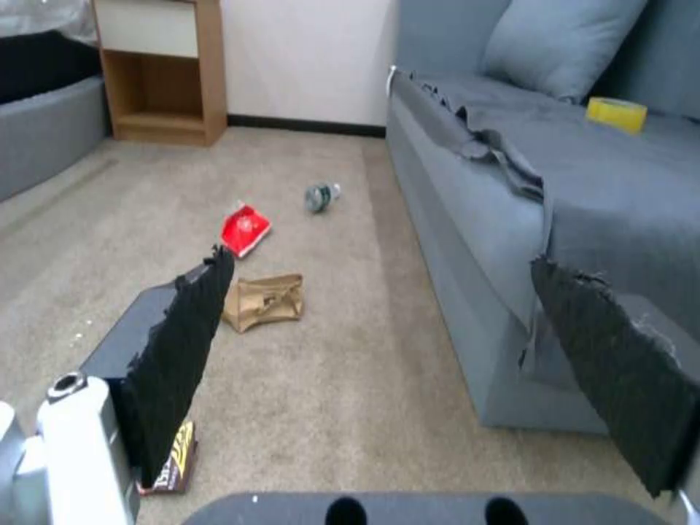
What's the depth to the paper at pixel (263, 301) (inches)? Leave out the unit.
29.1

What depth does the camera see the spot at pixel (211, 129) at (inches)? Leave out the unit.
62.2

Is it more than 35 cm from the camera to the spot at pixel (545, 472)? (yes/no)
yes

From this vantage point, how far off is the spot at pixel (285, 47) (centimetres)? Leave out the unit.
172.4

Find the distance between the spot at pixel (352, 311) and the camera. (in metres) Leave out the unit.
0.800

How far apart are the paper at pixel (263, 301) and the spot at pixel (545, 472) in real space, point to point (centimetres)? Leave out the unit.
55.4

